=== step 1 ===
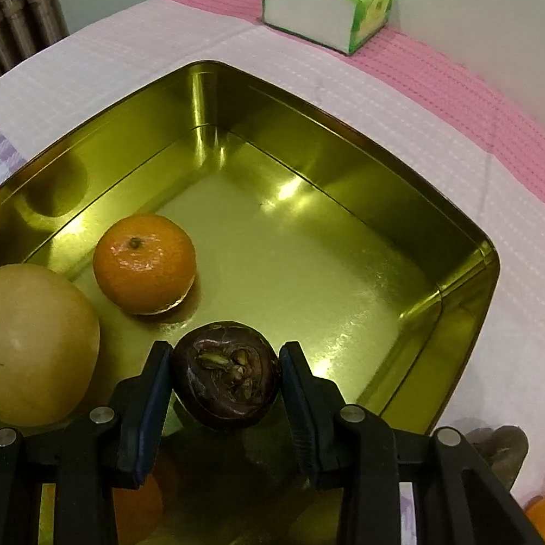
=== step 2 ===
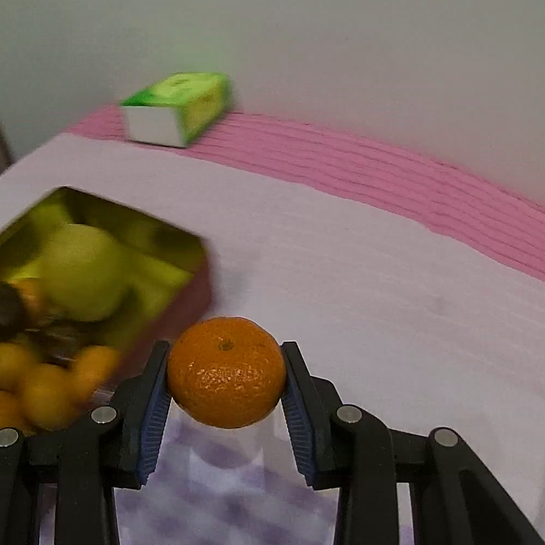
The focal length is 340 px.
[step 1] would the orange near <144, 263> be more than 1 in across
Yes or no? Yes
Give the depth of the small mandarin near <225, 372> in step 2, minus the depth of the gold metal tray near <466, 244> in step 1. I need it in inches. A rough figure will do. -1 in
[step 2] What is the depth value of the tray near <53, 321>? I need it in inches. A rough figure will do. Approx. 8 in
